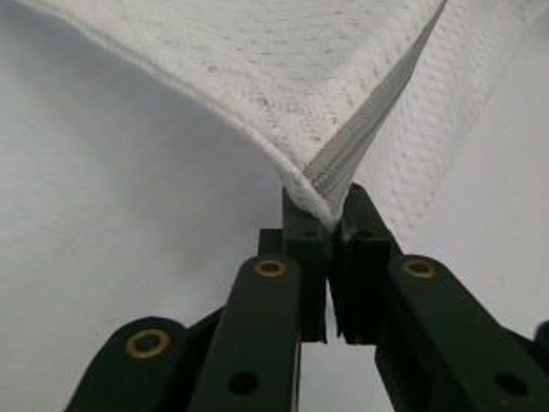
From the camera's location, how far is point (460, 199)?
0.552 ft

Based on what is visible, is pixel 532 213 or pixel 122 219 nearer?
pixel 122 219

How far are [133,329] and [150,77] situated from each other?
90 millimetres

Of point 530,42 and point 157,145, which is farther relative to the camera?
point 530,42

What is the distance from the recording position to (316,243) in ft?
0.258

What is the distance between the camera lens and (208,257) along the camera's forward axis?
11.9 centimetres

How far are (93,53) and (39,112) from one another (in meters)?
0.026

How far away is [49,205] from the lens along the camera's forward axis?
10.6 centimetres

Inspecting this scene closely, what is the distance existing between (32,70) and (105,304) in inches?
2.83

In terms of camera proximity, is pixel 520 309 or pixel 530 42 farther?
pixel 530 42

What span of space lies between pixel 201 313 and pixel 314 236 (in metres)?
0.052

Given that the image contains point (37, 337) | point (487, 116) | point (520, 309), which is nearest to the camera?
point (37, 337)

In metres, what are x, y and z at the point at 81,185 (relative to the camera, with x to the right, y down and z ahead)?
(-0.056, -0.006, 0.110)

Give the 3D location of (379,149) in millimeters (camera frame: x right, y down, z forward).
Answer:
(43, -23, 153)

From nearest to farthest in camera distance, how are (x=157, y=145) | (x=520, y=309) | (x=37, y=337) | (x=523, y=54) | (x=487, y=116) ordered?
(x=37, y=337)
(x=157, y=145)
(x=520, y=309)
(x=487, y=116)
(x=523, y=54)

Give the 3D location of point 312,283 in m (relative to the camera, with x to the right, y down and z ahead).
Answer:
(0.008, 0.016, 0.079)

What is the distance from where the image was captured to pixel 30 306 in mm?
99

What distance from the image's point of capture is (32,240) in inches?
4.02

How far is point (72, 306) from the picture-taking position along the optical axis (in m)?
0.102

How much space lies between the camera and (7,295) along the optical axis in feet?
0.319

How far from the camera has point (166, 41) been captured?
10.9 centimetres

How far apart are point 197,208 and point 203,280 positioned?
0.023 meters

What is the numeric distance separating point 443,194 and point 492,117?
0.205 ft
